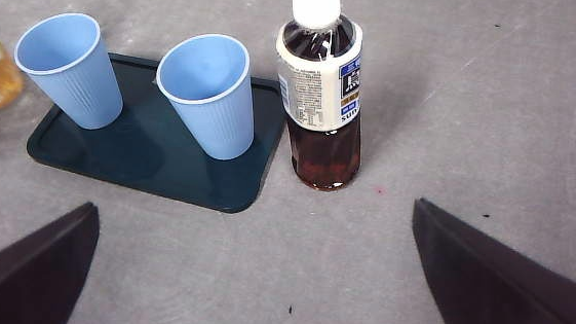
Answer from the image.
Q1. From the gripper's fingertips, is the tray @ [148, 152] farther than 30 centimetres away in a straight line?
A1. Yes

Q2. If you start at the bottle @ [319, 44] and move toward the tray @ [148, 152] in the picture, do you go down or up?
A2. Down

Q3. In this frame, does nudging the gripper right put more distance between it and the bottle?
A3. No

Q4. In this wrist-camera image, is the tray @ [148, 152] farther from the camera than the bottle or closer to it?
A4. Farther

